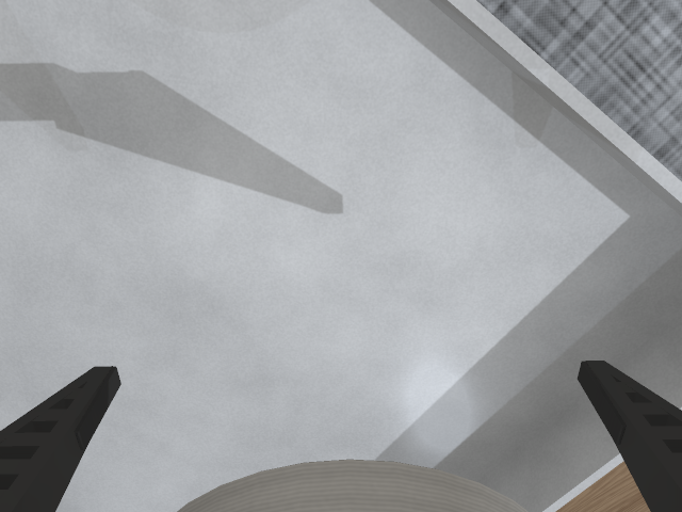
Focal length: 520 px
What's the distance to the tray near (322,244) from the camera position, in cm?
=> about 15.1 centimetres
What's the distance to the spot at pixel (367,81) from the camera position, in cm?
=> about 13.1 centimetres
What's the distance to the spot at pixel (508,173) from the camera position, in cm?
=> about 14.1 centimetres
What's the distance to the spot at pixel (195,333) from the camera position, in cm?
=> about 16.5 centimetres
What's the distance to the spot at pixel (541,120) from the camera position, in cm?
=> about 13.5 centimetres
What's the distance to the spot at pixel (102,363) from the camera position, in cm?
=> about 17.1 centimetres
